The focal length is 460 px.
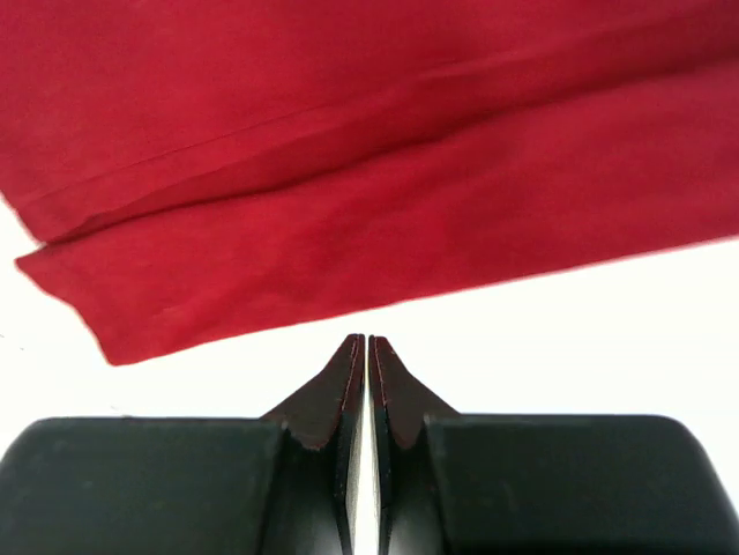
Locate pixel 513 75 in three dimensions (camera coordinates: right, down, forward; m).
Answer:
(0.062, -0.083, 0.188)

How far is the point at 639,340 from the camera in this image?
0.303 meters

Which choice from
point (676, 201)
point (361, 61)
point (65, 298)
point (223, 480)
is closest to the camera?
point (223, 480)

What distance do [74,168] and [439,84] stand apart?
0.174m

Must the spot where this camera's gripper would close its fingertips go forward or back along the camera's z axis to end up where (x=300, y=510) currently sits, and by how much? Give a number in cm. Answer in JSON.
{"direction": "back", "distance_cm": 10.3}

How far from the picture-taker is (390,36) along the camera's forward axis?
0.179m

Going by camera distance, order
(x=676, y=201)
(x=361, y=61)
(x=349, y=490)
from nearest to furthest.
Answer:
(x=349, y=490) < (x=361, y=61) < (x=676, y=201)

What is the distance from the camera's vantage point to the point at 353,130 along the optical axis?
20.5 centimetres

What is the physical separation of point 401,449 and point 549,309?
270 millimetres

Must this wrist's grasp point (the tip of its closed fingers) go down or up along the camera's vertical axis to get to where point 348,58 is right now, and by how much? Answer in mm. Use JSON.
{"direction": "up", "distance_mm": 108}

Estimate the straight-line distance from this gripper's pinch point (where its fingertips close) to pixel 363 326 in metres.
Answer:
0.141

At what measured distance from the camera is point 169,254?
0.247m

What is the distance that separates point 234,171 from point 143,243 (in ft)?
0.233

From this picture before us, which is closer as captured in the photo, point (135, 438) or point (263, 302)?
point (135, 438)

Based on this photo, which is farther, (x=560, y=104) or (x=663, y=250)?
(x=663, y=250)

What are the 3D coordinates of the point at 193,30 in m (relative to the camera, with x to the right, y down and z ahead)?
(-0.068, -0.096, 0.178)

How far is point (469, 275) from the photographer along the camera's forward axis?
0.257 meters

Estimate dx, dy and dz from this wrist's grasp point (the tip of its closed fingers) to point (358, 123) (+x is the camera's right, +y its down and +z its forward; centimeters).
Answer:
(-0.3, -8.9, 5.4)

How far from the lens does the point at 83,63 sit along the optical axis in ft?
0.610

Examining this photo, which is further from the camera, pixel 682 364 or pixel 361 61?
pixel 682 364

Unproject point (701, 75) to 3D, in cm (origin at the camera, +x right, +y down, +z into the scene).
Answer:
(14.3, -8.5, 19.1)

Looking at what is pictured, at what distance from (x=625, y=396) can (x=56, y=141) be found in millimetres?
398

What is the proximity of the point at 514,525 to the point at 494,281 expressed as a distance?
0.794 feet

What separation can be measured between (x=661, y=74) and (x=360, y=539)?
210 mm

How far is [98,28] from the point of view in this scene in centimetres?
17.7

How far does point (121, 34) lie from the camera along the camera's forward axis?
0.179m

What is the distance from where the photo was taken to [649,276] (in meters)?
0.268
